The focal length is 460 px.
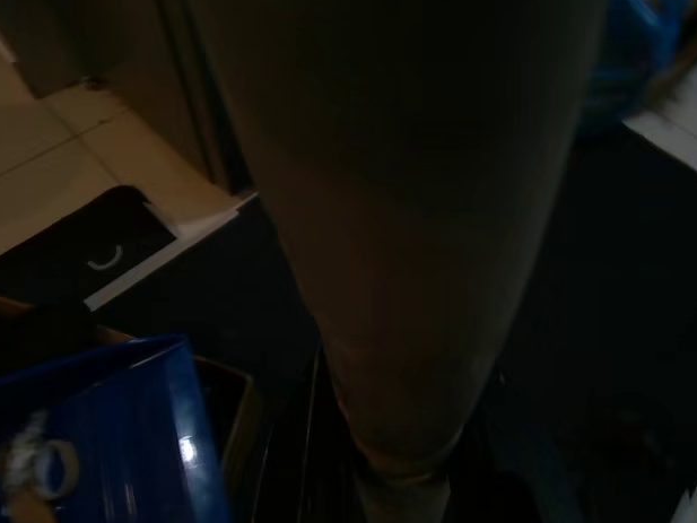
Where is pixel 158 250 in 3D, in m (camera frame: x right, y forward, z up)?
(-0.357, 0.859, 0.022)

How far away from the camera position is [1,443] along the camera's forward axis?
487mm

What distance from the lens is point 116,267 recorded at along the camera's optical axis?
2.759ft

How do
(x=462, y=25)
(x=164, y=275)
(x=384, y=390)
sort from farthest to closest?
1. (x=164, y=275)
2. (x=384, y=390)
3. (x=462, y=25)

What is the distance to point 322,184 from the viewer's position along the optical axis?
0.05 metres

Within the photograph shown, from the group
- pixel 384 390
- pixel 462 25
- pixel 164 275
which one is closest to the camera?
pixel 462 25

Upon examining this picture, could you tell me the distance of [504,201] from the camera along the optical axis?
0.168 ft

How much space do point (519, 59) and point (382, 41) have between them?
1.2 centimetres

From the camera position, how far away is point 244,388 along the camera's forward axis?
0.64 meters

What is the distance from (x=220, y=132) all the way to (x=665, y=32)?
0.84 m

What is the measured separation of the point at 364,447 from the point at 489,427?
0.02 metres

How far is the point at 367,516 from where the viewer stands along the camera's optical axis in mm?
82

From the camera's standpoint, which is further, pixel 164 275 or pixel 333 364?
pixel 164 275

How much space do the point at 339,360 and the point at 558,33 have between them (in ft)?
0.15

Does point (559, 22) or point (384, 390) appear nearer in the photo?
point (559, 22)

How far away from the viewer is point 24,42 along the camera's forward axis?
88.1cm

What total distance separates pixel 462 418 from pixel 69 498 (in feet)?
1.84

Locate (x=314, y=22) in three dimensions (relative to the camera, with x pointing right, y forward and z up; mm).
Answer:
(-3, 39, 21)

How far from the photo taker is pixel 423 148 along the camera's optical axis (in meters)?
0.04

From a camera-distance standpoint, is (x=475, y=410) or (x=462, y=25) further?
(x=475, y=410)

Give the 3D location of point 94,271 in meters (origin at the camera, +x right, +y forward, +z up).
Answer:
(-0.464, 0.834, -0.018)

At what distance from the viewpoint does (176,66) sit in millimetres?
677

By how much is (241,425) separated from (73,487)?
0.21 metres
